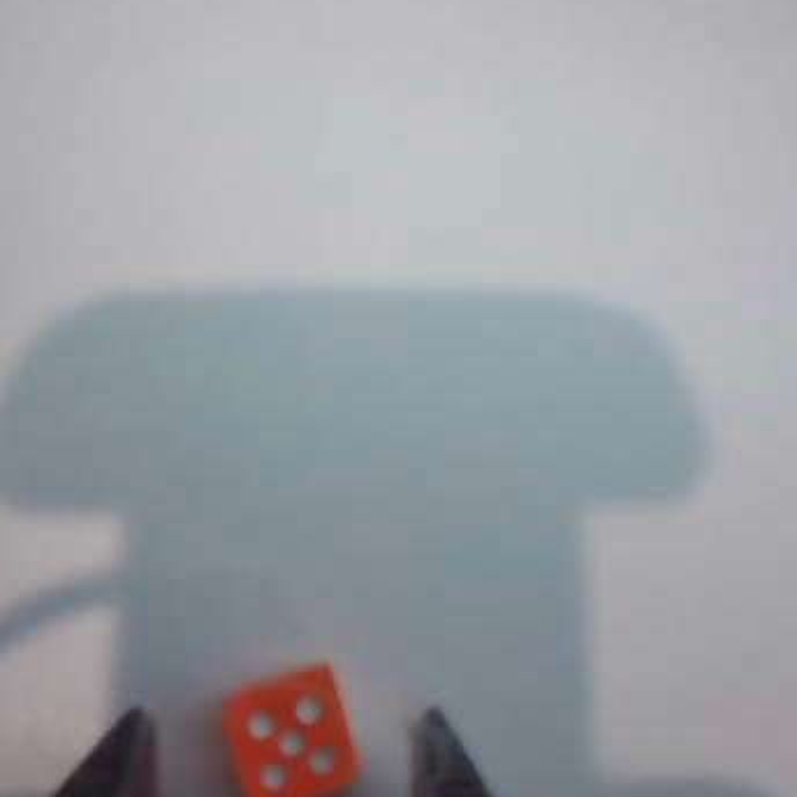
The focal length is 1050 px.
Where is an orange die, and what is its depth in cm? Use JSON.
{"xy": [290, 742], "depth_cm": 10.8}
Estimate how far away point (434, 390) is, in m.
0.130
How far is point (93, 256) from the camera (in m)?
0.131
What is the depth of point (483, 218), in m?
0.136
